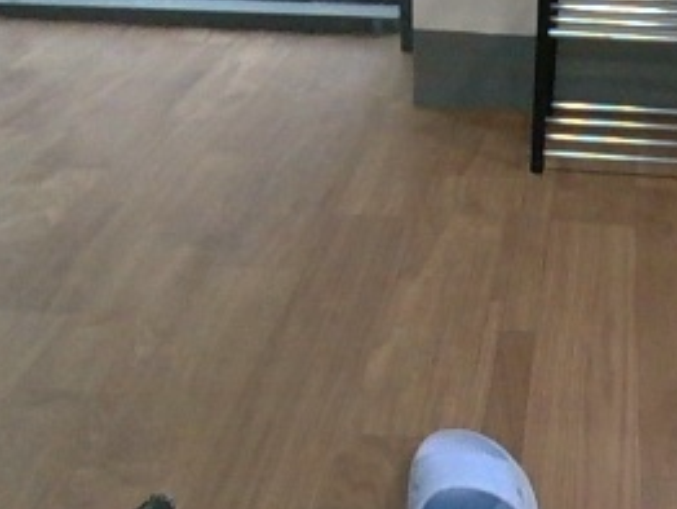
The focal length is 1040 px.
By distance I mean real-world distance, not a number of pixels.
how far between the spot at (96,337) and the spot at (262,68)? My estimate is 0.85 meters.
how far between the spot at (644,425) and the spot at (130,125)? My estimate is 1.00 meters.
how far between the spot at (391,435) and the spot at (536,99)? My estimate is 0.60 meters.
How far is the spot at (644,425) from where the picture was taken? The spot at (644,425) sits about 0.87 meters away.
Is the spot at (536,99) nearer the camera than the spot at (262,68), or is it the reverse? The nearer one is the spot at (536,99).
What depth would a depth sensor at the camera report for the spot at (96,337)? 1.09 meters.
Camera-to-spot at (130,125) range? The camera is 1.62 meters from the spot at (130,125).
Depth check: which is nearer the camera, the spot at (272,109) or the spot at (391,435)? It's the spot at (391,435).
